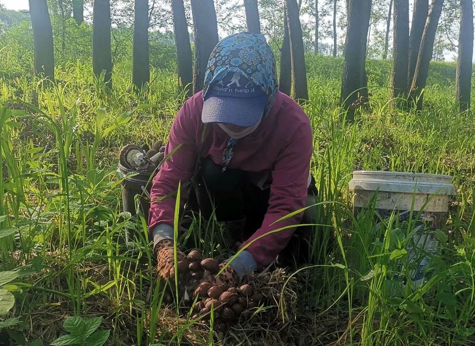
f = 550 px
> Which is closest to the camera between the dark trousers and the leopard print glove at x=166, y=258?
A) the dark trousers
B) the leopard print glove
B
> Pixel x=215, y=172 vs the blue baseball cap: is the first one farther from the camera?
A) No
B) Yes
B
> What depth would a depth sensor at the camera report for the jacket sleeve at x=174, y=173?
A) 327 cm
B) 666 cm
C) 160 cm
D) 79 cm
C
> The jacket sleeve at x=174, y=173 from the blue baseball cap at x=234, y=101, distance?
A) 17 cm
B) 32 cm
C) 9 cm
B
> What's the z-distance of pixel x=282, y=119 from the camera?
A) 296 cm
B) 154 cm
B
